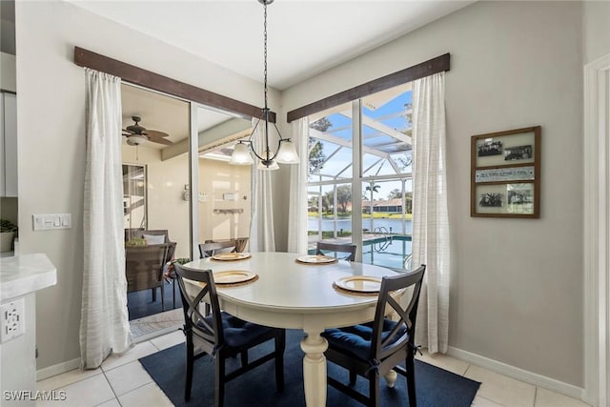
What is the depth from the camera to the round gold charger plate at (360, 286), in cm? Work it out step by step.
Edges: (333, 283), (380, 286)
Actual size parallel to the image plane ~ 28.8 cm
Size in pixels = sqrt((380 - 333)**2 + (286 - 283)**2) = 47 px
Focal length ~ 270 px
Distance = focal length * actual size / size in pixels = 270 * 28.8 / 47 = 165.4 cm
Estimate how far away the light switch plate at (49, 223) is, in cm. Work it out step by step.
Edges: (32, 222), (71, 221)
Actual size parallel to the image plane ~ 30.3 cm
Size in pixels = sqrt((71 - 32)**2 + (222 - 221)**2) = 39 px
Distance = focal length * actual size / size in pixels = 270 * 30.3 / 39 = 209.8 cm
